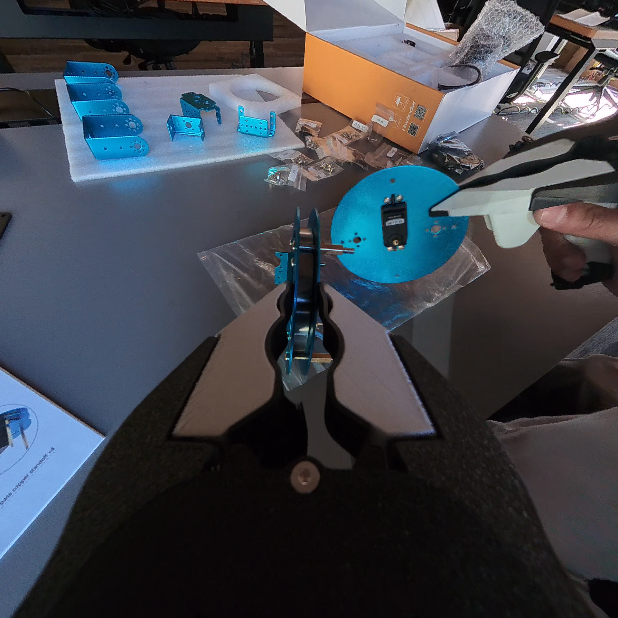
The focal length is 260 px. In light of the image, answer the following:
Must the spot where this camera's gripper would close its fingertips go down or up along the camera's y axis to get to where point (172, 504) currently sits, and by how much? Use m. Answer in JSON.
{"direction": "down", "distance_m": 0.050}

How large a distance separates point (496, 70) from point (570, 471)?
73.8 centimetres

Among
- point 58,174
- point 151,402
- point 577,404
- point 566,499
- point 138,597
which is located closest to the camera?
point 138,597

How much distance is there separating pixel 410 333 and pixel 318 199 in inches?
8.51

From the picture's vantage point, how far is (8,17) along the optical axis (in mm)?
739

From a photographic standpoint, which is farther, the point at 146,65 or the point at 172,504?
the point at 146,65

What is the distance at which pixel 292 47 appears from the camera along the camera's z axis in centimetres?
290.4

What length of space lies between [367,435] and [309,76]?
651mm

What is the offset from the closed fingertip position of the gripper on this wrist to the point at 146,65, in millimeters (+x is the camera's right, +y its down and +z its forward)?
(-955, -1417, 1372)

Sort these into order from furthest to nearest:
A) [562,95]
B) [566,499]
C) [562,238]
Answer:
[562,95], [562,238], [566,499]

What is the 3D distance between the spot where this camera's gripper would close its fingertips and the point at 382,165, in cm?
36.3

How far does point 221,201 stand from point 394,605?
0.36 meters

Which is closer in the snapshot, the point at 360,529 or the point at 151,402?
the point at 360,529

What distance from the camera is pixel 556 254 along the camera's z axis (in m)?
0.22

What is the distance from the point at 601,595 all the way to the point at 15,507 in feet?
1.14

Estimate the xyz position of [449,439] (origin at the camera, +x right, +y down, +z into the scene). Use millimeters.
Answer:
(34, 31, 62)

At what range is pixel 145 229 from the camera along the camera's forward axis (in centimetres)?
28.7

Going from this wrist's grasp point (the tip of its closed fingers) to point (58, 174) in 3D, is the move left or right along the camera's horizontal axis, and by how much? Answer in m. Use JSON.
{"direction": "left", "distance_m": 0.303}

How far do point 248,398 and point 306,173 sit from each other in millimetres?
377

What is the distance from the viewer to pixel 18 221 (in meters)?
0.27

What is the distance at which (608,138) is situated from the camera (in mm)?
173

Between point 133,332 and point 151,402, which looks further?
point 133,332

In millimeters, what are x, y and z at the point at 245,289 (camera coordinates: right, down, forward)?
(-64, -20, 262)

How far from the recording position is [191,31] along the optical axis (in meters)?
0.93

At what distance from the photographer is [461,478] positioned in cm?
5.5

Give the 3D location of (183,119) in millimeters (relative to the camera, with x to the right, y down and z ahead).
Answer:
(-179, -271, 372)

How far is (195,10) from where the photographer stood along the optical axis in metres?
0.95
